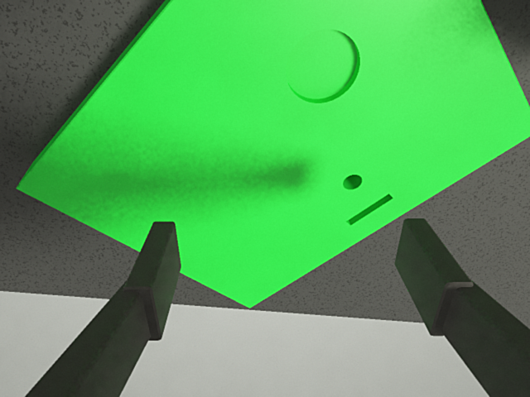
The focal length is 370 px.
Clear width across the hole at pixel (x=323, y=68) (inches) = 1
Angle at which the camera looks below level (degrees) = 49
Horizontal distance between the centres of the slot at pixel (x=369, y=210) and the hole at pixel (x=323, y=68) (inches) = 3
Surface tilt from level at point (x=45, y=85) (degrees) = 0
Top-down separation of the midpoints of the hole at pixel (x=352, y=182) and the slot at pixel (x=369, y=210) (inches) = 1
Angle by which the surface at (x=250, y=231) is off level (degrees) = 0
